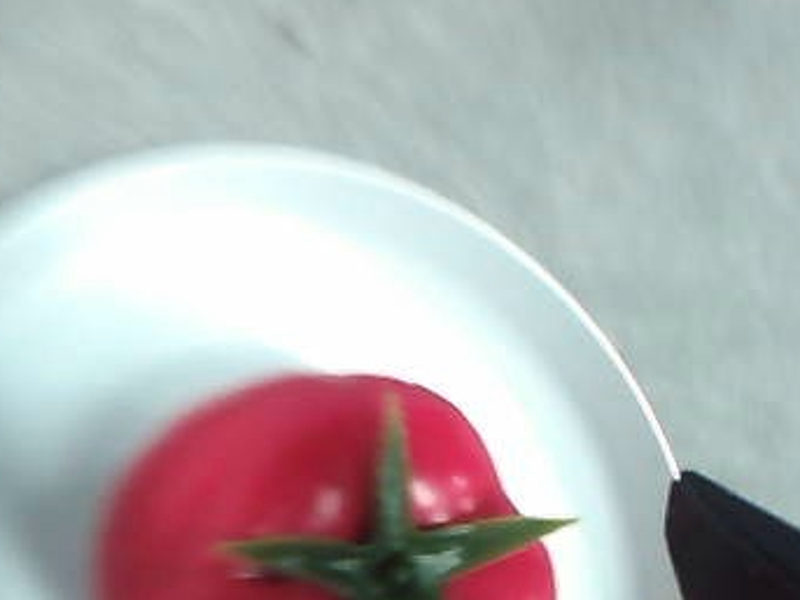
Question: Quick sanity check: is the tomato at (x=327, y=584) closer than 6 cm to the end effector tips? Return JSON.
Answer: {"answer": true}

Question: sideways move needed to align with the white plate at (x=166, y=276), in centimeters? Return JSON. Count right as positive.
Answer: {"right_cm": -2.8}

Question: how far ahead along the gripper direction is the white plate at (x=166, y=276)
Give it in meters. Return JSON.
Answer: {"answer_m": 0.131}

